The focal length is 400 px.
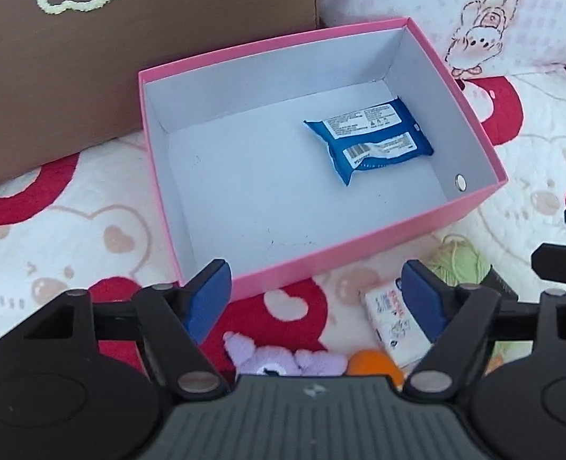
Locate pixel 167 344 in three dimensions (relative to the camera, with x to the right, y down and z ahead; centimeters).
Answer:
(-2.3, 2.3, 7.4)

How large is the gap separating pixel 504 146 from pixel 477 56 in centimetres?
12.5

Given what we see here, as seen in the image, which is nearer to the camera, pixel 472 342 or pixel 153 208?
pixel 472 342

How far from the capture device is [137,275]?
0.379 metres

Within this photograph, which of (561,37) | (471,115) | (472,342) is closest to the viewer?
(472,342)

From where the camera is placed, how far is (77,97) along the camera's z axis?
334 mm

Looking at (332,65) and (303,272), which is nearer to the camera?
(303,272)

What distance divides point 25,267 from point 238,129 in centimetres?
29.2

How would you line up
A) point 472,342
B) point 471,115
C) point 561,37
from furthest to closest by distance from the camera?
1. point 561,37
2. point 471,115
3. point 472,342

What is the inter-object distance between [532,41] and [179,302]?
56.4 cm

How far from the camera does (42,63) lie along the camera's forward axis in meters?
0.292

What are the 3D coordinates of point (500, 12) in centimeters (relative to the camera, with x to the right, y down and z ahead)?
(26.6, -26.1, 37.8)

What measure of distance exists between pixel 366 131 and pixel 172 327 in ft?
1.227

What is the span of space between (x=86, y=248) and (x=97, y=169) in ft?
0.293

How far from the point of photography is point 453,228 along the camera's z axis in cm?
40.5

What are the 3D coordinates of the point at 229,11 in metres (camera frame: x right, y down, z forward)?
(-0.051, -0.193, 0.313)

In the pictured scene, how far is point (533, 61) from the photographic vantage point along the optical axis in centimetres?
45.9

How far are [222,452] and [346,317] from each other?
34.1cm

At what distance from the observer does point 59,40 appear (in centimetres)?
28.1

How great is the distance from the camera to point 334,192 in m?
0.407

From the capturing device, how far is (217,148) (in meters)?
0.423

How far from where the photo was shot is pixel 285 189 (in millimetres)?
409
